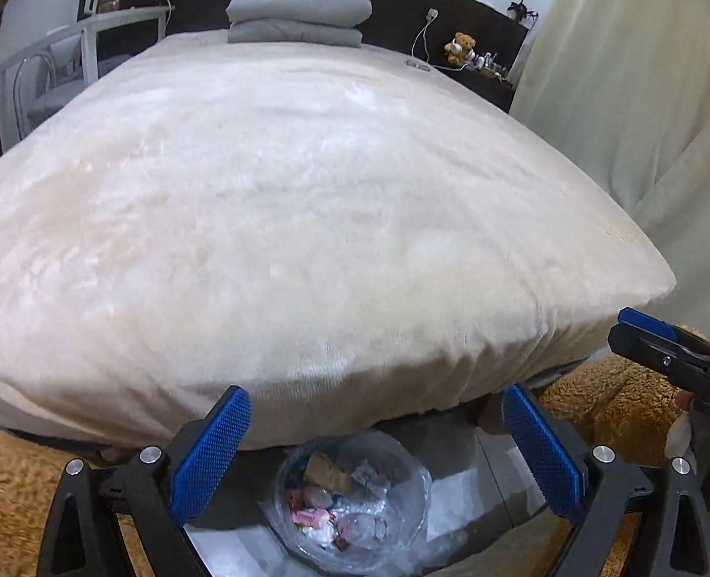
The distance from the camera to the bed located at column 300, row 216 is 11.1 inches.
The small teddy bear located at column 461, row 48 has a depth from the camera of 62.4 inches.
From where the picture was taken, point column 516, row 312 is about 10.9 inches away.
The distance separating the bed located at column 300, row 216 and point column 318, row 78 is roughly 18.8 inches.
